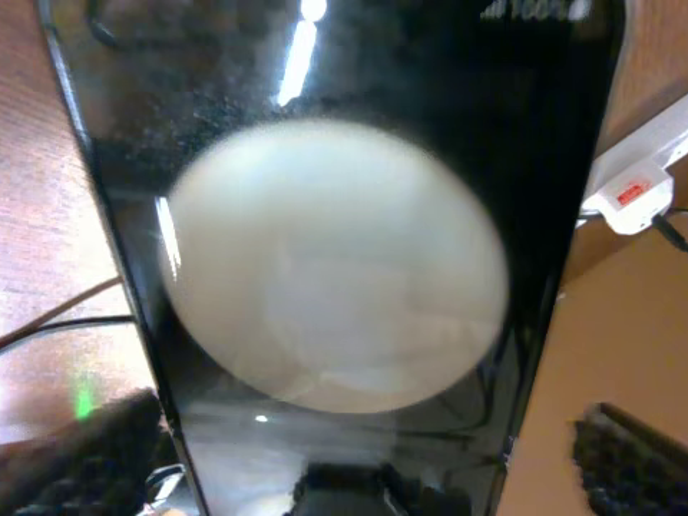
Query: Left/right offset of the white adapter seen at x=629, y=184 with respect to the end effector?
[A] 19 cm right
[B] 19 cm left
Result: [A]
Query: Approach-axis distance from fingertips to the white adapter seen at x=629, y=184, please.
[A] 44 cm
[B] 26 cm
Result: [B]
